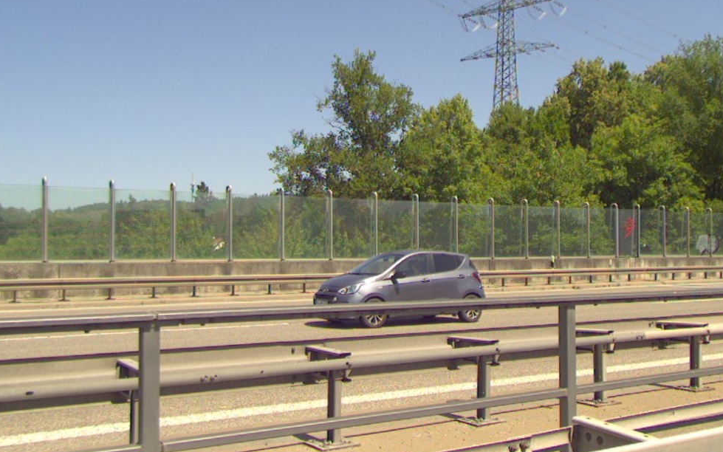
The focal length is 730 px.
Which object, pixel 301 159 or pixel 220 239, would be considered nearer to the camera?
pixel 220 239

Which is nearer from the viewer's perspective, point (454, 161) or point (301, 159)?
point (454, 161)

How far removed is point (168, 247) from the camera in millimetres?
23880

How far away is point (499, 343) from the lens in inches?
222

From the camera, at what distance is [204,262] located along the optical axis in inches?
963

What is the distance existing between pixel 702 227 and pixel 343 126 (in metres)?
25.9

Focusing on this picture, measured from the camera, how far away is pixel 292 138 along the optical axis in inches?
2082

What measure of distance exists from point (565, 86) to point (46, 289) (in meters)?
43.2

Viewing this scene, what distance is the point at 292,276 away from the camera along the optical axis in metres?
24.9

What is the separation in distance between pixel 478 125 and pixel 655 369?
53.8 m

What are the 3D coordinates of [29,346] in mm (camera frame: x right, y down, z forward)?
(-5041, 1750, 10878)

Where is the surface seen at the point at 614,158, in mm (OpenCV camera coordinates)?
(14410, -3711, 41974)

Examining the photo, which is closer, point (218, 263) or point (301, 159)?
point (218, 263)

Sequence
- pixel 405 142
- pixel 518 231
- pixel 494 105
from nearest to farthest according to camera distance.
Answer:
pixel 518 231 < pixel 405 142 < pixel 494 105

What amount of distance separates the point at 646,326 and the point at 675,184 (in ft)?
124

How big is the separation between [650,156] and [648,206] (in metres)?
2.88

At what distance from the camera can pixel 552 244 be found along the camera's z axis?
3367 centimetres

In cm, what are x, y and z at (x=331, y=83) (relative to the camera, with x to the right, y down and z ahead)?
(-239, -1061, 5604)

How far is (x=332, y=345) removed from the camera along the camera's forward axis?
17.7ft

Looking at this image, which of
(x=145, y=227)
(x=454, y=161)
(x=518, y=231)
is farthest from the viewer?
(x=454, y=161)

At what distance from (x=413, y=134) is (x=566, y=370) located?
53.2 meters

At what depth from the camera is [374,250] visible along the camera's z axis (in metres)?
28.2

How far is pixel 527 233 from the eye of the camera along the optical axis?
36589 mm
